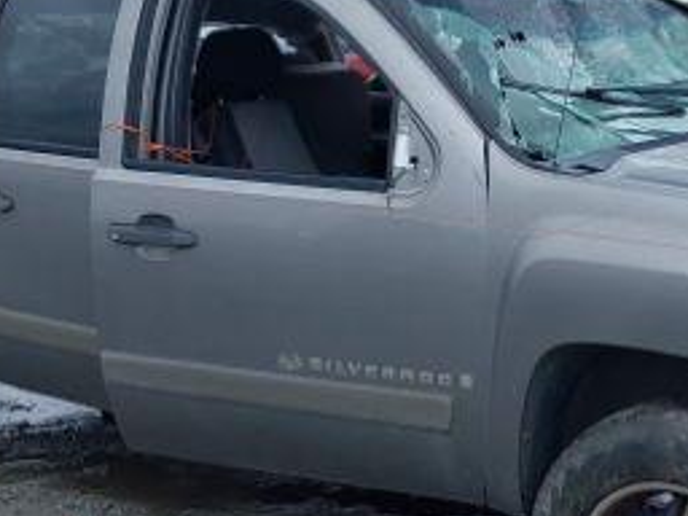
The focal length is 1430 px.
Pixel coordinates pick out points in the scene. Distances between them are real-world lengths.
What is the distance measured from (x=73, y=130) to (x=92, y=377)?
30.0 inches

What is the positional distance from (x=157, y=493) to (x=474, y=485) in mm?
1883

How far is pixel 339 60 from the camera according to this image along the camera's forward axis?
189 inches

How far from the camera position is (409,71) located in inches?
146

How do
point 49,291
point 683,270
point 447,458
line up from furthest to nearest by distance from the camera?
point 49,291 → point 447,458 → point 683,270

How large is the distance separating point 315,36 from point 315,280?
1.21 m

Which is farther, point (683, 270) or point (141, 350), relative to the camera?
point (141, 350)

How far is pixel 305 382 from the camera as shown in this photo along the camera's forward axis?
12.7 feet

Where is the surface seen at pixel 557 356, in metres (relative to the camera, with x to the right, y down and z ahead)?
(0.51, 0.23, 3.39)

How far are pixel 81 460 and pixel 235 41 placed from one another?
199cm

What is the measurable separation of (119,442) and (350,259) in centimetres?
245

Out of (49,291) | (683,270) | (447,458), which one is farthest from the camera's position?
(49,291)

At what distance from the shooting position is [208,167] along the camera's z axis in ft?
13.4

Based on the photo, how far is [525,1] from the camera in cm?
429

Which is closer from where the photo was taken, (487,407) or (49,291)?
(487,407)

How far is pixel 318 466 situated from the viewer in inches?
156

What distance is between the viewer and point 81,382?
4.57 m

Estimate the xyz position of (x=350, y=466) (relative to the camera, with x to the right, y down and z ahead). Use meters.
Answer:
(0.02, 0.57, 3.88)

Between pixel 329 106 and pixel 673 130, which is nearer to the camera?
pixel 673 130

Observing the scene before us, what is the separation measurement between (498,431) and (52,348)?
5.54 feet

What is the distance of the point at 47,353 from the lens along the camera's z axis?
462 centimetres

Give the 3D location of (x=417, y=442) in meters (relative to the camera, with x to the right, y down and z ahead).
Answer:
(0.19, 0.48, 3.68)

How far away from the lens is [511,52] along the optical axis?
155 inches
